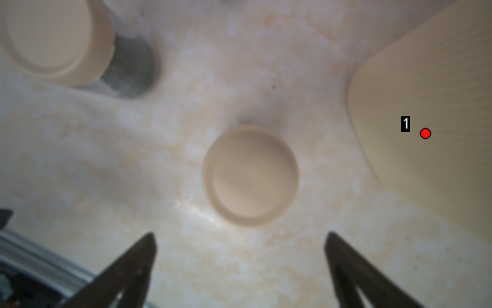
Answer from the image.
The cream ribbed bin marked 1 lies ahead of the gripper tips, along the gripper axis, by 7.8 cm.
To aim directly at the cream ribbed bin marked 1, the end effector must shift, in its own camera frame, up.
